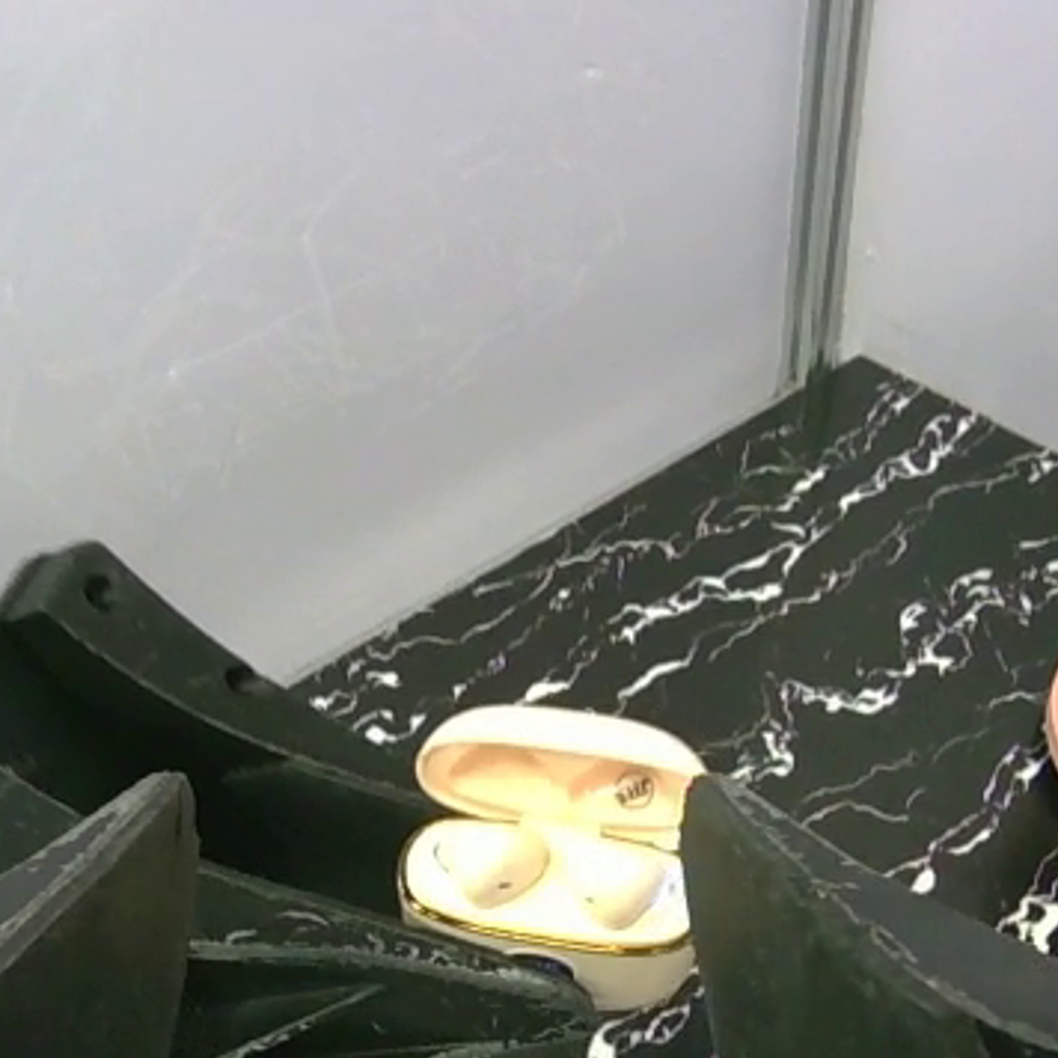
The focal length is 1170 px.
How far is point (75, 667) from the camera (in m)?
0.22
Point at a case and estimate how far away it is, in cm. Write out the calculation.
Position in the image: (592, 783)
Endpoints: (538, 965), (578, 712)
Size in the image = √((578 - 538)² + (965 - 712)²) = 256 px
Real size ≈ 4.4 cm
Depth = focal length · real size / size in the image = 1170 · 4.4 / 256 = 20.1 cm
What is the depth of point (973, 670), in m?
0.69
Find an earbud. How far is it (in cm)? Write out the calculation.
Position in the image: (494, 860)
Endpoints: (467, 823), (522, 890)
Size in the image = √((522 - 467)² + (890 - 823)²) = 87 px
Real size ≈ 1.5 cm
Depth = focal length · real size / size in the image = 1170 · 1.5 / 87 = 20.2 cm
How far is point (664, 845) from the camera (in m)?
0.20
